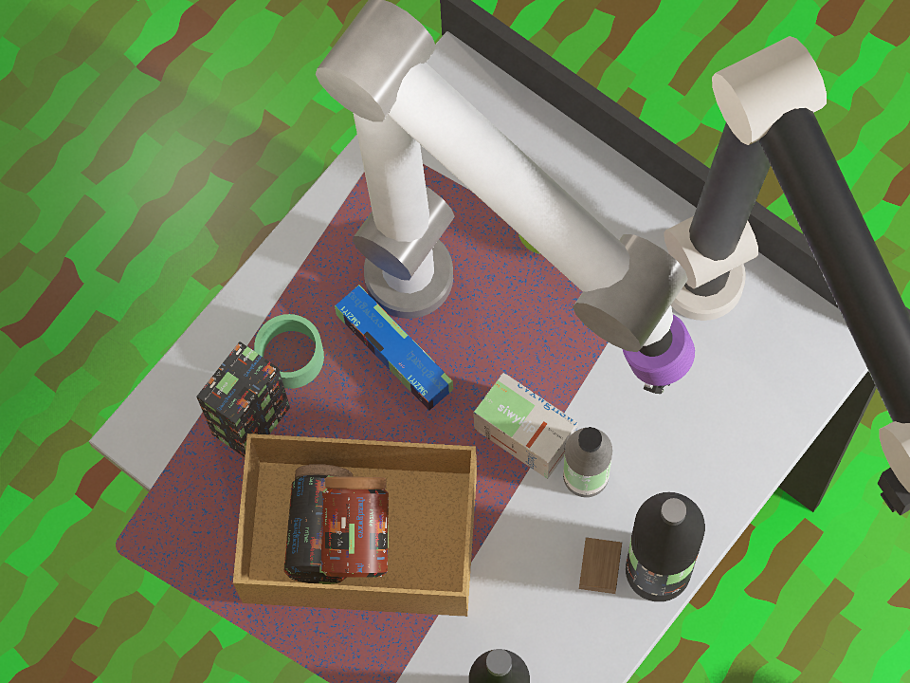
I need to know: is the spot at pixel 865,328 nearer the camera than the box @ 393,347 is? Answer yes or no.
yes
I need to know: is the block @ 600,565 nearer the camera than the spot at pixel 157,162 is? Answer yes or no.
yes
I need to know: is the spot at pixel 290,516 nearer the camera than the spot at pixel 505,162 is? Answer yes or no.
no
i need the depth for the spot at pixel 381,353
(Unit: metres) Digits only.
3.19
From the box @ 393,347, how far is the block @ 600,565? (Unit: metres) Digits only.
0.41
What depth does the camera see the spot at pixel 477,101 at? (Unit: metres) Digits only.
3.35
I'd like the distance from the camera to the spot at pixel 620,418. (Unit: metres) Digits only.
3.19
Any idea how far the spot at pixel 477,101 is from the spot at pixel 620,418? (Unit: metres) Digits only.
0.51
